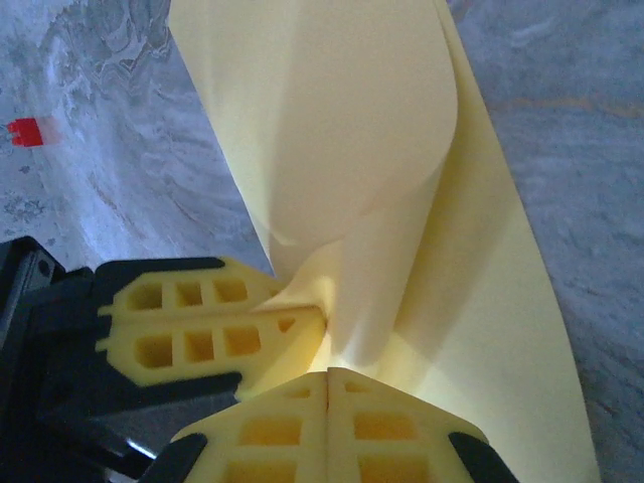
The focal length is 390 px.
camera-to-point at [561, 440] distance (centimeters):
8.4
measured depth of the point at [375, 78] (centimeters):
9.2
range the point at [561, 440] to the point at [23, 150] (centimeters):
72.9
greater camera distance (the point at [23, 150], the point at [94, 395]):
point at [23, 150]
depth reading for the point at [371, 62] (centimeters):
9.1
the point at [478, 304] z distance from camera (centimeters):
8.9
